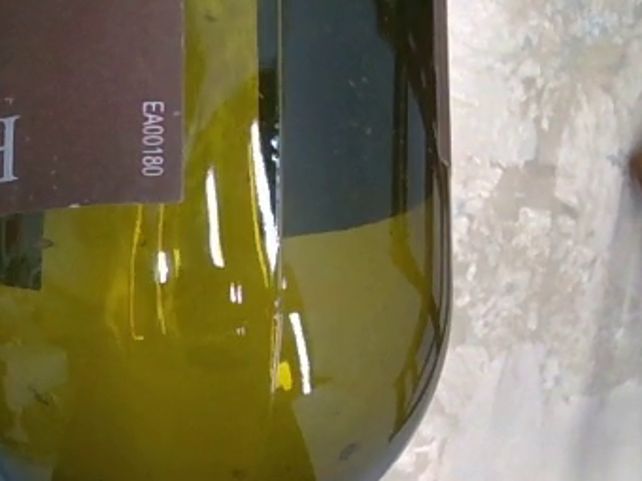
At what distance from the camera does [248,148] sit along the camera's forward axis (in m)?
0.086

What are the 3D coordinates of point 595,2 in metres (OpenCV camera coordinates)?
(0.095, -0.083, 0.317)

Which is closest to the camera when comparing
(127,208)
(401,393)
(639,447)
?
(127,208)

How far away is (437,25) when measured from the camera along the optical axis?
0.353 ft

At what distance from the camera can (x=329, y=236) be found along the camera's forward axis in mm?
91

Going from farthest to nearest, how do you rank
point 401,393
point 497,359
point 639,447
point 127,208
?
point 639,447 > point 497,359 > point 401,393 > point 127,208

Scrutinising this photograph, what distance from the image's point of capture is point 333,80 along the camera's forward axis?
0.092 metres

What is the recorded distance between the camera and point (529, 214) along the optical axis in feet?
1.104

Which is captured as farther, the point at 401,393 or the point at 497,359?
the point at 497,359

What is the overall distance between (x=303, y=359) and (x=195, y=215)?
0.020m

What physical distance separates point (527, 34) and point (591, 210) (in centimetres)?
8.2

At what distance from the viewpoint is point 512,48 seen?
30.7cm

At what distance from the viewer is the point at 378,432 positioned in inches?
3.97

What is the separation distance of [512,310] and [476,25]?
0.118 m

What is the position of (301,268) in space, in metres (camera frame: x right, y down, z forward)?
(-0.002, 0.003, 0.089)

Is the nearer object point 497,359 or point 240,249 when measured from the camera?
point 240,249

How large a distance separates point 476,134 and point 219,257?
24.0 centimetres

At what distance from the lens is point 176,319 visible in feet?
0.275

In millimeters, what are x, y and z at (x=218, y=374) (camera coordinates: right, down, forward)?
(-11, 14, 86)

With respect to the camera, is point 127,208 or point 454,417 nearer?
point 127,208

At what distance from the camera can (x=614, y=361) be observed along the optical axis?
38.9cm

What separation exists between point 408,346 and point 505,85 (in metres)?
0.226
